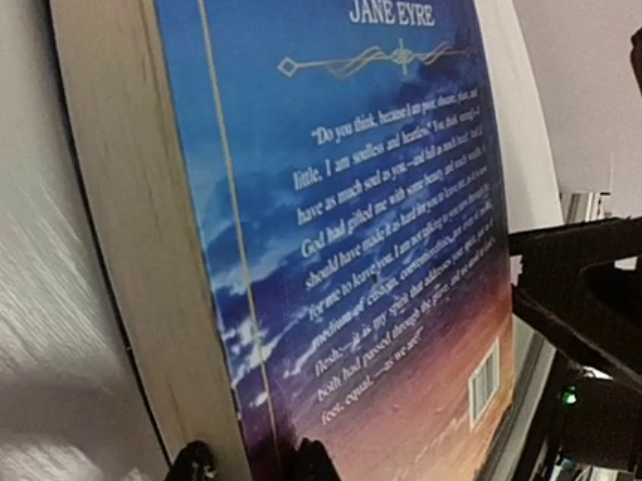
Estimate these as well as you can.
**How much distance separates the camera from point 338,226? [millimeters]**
97 millimeters

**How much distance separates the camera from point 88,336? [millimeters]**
87 millimeters

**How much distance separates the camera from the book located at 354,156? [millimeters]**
101 millimeters

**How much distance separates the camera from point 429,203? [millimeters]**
131 millimeters

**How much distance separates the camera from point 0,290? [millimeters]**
73 millimeters

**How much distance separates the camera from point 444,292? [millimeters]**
142 millimeters

